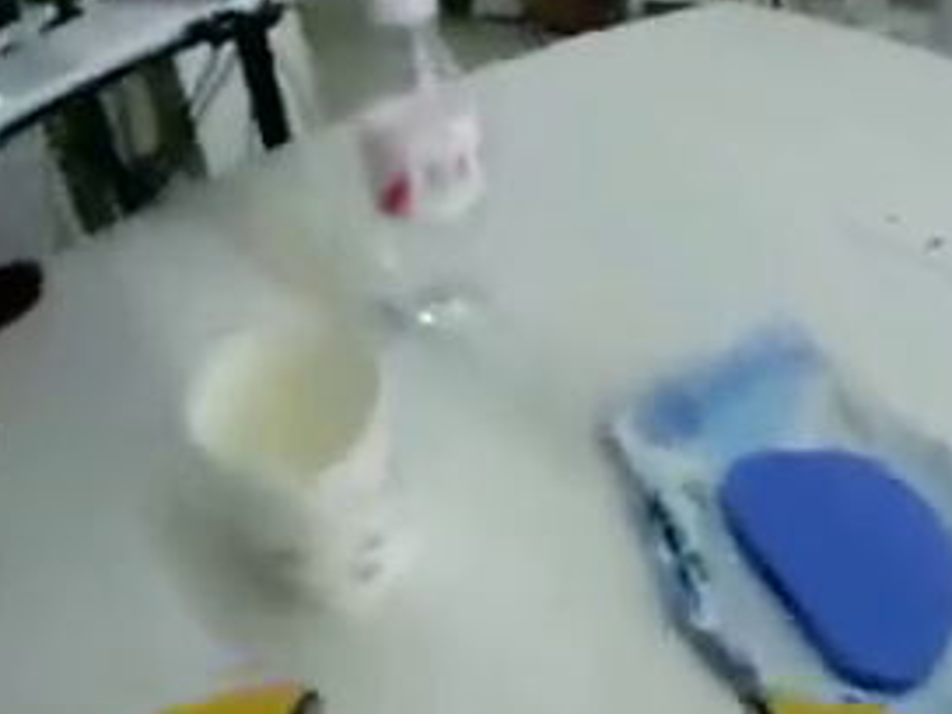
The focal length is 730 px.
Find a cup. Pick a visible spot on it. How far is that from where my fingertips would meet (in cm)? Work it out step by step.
Where the fingertips would meet: at (580, 676), depth ~ 12.8 cm
Cup: at (288, 400), depth ~ 25.5 cm
Forward = object depth - fingertip depth = 25.5 - 12.8 = 12.7 cm
Right of the fingertips ~ -9.4 cm
Down from the fingertips ~ -4.7 cm
Total distance = sqrt(forward**2 + right**2 + down**2) = sqrt(12.7**2 + (-9.4)**2 + (-4.7)**2) = 16.5 cm
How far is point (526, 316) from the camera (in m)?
0.38
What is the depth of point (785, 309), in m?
0.37
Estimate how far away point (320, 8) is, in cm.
460.8
